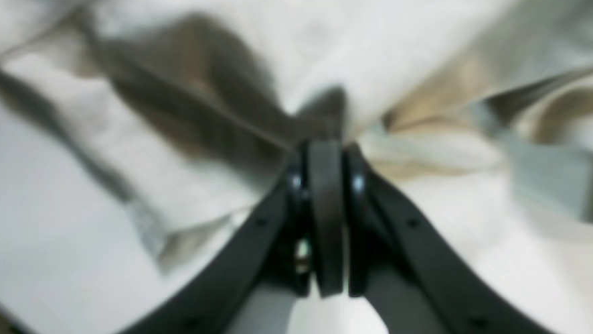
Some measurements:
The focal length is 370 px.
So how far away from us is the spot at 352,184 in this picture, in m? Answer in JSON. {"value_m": 0.097}
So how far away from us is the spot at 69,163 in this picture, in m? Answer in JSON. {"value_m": 0.142}
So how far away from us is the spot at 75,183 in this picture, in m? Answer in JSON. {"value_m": 0.143}
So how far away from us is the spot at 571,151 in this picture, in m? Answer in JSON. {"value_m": 0.139}
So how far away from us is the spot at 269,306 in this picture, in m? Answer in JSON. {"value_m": 0.076}
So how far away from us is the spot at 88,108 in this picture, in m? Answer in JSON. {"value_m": 0.129}
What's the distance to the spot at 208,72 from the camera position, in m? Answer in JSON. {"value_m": 0.121}
